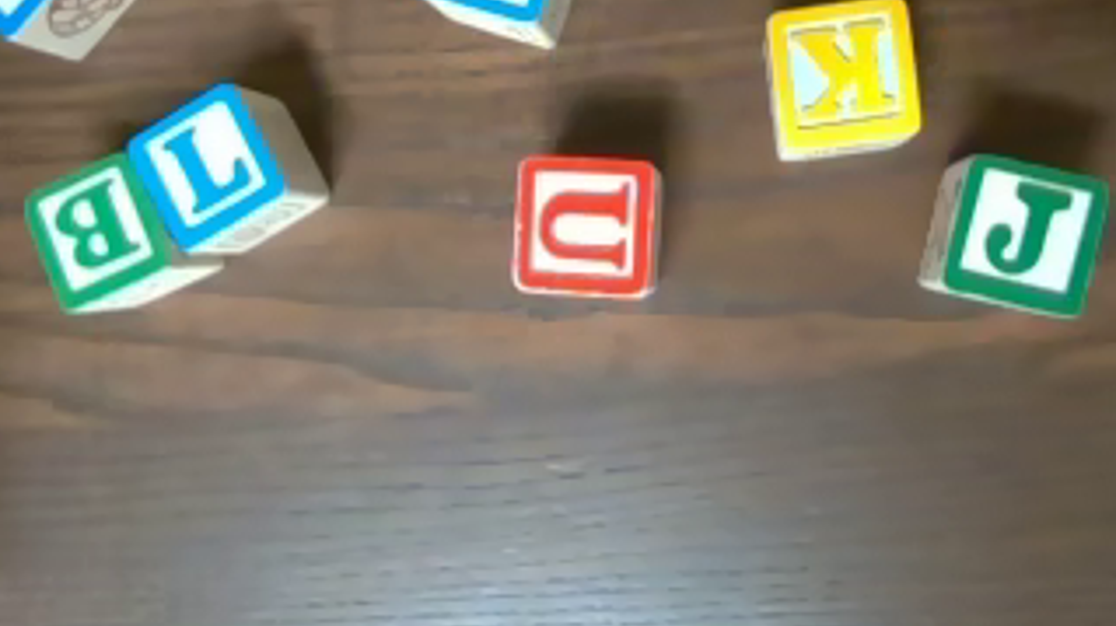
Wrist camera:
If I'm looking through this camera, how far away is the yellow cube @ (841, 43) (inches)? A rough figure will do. 10 inches
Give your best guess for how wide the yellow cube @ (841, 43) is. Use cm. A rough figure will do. 3 centimeters
